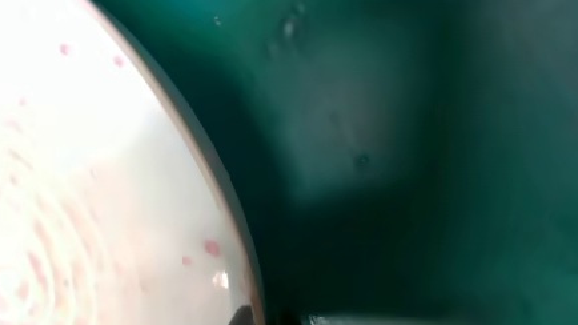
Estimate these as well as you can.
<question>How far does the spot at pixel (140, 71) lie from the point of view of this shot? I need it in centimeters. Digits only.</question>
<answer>8.9</answer>
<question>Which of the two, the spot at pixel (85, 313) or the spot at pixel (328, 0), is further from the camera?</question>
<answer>spot at pixel (85, 313)</answer>
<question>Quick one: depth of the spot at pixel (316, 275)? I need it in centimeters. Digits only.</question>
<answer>9.9</answer>
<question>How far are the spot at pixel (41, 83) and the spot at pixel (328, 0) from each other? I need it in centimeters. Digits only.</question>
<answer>6.6</answer>
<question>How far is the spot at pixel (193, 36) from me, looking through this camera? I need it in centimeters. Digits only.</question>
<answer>9.3</answer>
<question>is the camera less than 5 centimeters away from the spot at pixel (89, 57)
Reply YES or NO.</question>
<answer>NO.</answer>
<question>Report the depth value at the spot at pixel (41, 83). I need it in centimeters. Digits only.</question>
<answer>9.6</answer>
